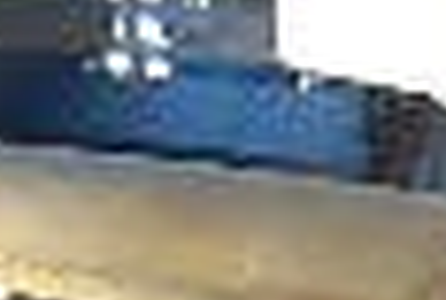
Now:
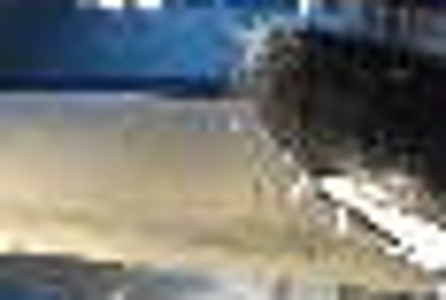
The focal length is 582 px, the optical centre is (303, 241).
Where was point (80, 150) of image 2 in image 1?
[104, 206]
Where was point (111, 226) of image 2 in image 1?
[122, 279]
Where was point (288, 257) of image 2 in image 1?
out of view
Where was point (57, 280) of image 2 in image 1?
out of view
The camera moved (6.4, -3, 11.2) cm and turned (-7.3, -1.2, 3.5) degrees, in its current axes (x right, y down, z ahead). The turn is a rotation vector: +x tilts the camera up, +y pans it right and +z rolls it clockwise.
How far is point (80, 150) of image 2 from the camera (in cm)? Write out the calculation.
Match in image 1: (104, 206)
Lens distortion: too large to triangulate
Estimated depth ~ 177.2 cm
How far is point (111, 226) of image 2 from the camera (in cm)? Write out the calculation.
Match in image 1: (122, 279)
Lens distortion: too large to triangulate
Estimated depth ~ 181.4 cm
